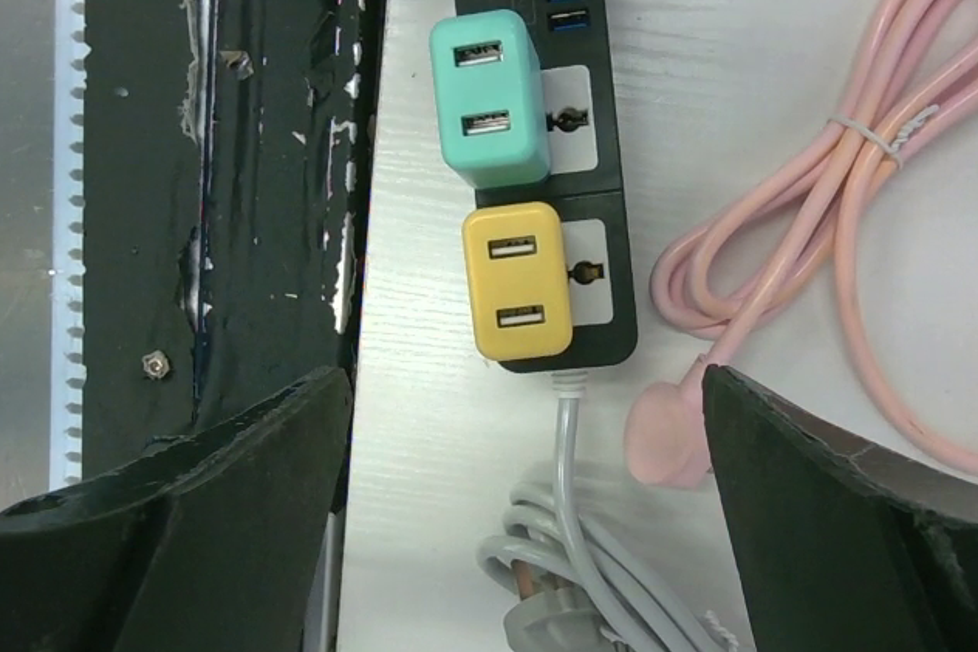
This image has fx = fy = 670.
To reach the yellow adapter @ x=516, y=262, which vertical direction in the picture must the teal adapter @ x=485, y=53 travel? Down
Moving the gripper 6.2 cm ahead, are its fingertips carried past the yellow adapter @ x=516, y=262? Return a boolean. True
